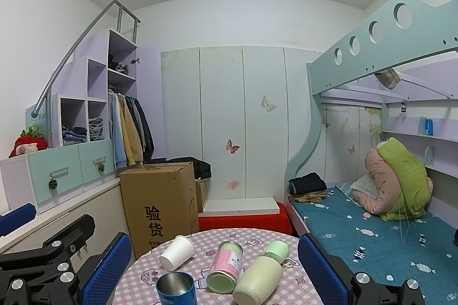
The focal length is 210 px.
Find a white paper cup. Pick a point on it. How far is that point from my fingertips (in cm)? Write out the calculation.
Where the fingertips would meet: at (214, 233), depth ≈ 12.9 cm
White paper cup: at (181, 249), depth ≈ 51.8 cm
Ahead = object depth - fingertip depth = 51.8 - 12.9 = 38.9 cm
Right of the fingertips ≈ -8.6 cm
Down from the fingertips ≈ 15.7 cm
Straight-line distance = √(ahead² + right² + down²) = √(38.9² + (-8.6)² + 15.7²) = 42.8 cm
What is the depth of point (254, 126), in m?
1.795
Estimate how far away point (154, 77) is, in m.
1.690
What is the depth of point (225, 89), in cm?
174.3
